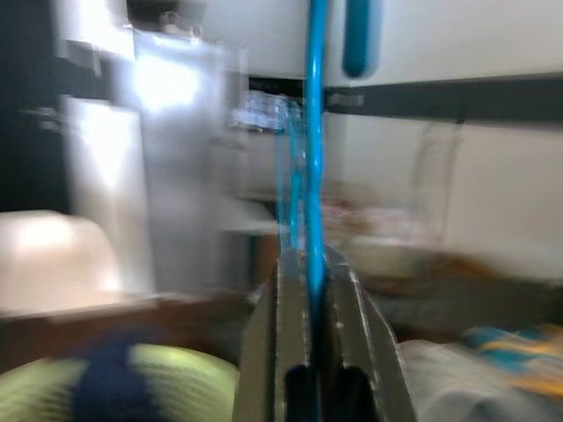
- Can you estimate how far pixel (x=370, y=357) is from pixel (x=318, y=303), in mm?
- 17 mm.
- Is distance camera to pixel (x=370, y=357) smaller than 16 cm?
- Yes.
